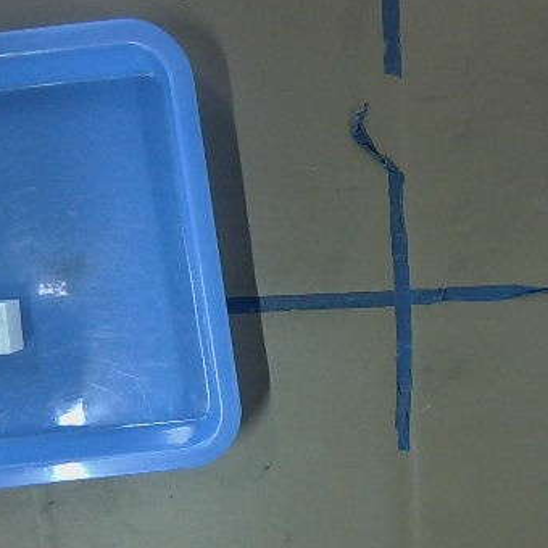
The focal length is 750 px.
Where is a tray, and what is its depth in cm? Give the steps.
Location: (15, 163)
Opposite edges: (2, 33), (51, 482)
Apparent span = sqrt((51 - 2)**2 + (482 - 33)**2) = 452 px
True span ~ 26.5 cm
Depth = focal length * true span / apparent span = 750 * 26.5 / 452 = 44.0 cm
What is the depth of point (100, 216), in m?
0.468
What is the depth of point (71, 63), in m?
0.435
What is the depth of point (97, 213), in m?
0.468
